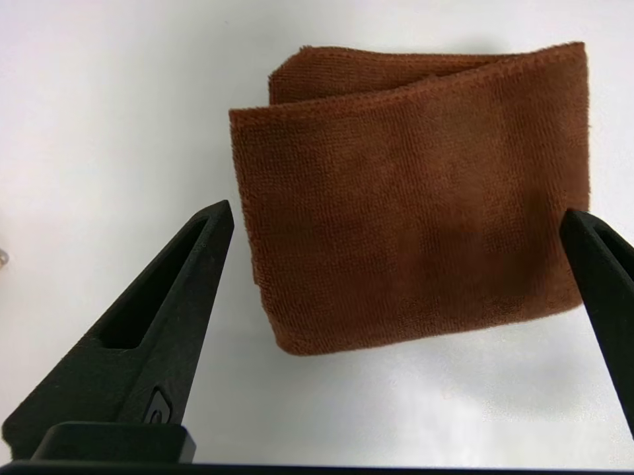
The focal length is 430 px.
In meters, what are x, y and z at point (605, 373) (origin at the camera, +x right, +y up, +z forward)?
(0.128, -0.061, 0.178)

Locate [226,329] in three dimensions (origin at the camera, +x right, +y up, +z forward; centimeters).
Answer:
(-4.0, -4.1, 19.4)

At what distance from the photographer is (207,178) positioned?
0.201 meters

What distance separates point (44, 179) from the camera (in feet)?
0.678

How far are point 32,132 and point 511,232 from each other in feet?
0.698

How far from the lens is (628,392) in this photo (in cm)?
8.0

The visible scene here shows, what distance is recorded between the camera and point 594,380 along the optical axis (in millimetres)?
178

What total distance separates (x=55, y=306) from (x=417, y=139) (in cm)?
17.3

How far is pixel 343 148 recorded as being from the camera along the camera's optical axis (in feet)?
0.436

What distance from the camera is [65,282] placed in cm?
20.2

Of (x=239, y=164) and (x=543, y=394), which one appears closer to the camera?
(x=239, y=164)

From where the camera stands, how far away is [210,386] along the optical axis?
193mm

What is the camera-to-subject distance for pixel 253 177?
0.136 metres

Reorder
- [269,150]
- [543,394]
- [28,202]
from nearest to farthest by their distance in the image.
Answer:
[269,150], [543,394], [28,202]

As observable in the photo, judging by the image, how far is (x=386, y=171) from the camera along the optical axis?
0.136 metres

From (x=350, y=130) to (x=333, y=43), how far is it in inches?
3.52

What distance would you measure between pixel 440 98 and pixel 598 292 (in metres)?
0.075

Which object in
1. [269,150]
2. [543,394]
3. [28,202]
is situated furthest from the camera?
[28,202]

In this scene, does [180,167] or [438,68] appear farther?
[180,167]

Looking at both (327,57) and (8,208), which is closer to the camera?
(327,57)

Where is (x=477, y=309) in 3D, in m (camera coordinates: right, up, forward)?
(0.057, -0.025, 0.146)

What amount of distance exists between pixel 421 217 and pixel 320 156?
3.9 cm

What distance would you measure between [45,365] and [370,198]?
16.5 centimetres
